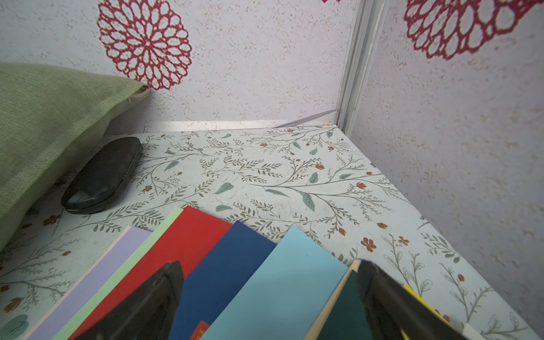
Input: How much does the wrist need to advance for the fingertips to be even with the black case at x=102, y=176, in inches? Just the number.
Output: 6
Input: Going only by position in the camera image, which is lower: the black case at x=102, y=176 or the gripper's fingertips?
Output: the gripper's fingertips
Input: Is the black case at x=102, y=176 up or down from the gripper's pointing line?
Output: down
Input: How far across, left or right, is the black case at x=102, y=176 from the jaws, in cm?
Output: left: 23
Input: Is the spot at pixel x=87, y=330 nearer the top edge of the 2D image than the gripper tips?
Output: no
